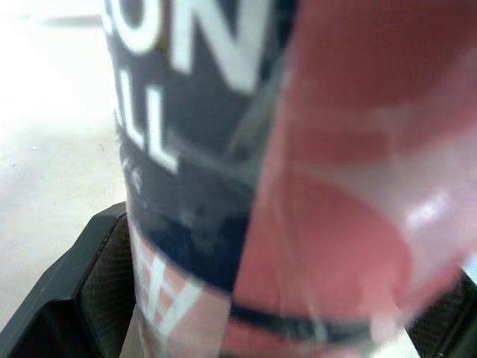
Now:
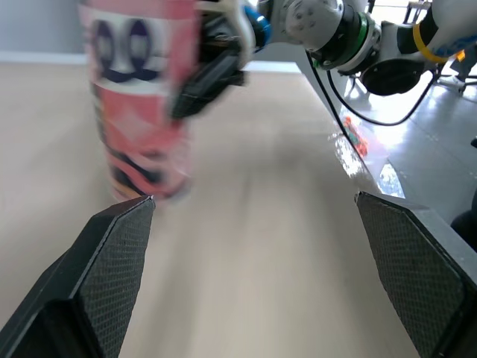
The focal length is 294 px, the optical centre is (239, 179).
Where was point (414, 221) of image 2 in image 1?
on the gripper
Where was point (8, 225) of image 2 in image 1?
out of view
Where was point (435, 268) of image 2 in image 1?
on the gripper
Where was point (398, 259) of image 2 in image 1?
on the gripper
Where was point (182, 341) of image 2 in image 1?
out of view
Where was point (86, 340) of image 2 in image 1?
on the gripper
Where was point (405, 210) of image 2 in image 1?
on the gripper
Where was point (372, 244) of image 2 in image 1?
on the gripper
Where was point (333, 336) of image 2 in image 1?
out of view
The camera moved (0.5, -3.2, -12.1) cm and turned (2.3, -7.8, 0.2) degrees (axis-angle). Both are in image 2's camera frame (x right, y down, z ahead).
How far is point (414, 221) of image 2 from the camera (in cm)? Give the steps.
Same point in image 1: it moves with the camera, so can't triangulate
Depth ≈ 7.2 cm
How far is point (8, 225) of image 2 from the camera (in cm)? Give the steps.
Same point in image 1: out of view, so can't triangulate
Depth ≈ 24.4 cm
